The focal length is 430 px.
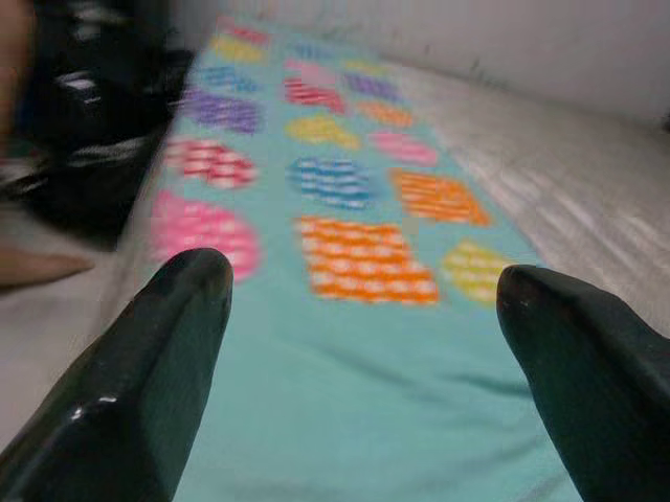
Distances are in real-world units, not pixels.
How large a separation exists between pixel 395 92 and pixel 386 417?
0.925m

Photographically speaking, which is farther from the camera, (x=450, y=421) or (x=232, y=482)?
(x=450, y=421)

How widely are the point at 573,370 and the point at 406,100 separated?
3.464 ft

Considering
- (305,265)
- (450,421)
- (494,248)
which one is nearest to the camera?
(450,421)

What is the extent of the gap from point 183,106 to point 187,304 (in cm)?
65.8

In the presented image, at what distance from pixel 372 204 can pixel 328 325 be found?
0.808ft

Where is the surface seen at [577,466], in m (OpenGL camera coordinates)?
(0.040, -0.037, -0.072)

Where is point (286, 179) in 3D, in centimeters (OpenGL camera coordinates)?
(-7.3, 9.4, -56.9)

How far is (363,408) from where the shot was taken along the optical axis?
313 millimetres

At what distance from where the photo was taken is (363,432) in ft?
0.974

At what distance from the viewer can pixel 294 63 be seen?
1020 mm

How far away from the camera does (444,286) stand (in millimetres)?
468

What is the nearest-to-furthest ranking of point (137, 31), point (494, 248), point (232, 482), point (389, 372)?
point (232, 482)
point (389, 372)
point (494, 248)
point (137, 31)

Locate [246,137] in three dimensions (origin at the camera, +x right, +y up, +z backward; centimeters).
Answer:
(-14.1, 16.8, -63.8)

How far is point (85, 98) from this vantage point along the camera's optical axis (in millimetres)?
1014

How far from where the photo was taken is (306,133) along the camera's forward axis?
71.0cm

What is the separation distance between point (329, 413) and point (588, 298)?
0.848 feet

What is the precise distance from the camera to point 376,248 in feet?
1.619

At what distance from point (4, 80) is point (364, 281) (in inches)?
26.07

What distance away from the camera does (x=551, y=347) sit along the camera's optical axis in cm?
7.9

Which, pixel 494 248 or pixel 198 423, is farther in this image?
pixel 494 248

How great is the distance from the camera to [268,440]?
10.86 inches

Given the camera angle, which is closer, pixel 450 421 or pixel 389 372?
pixel 450 421
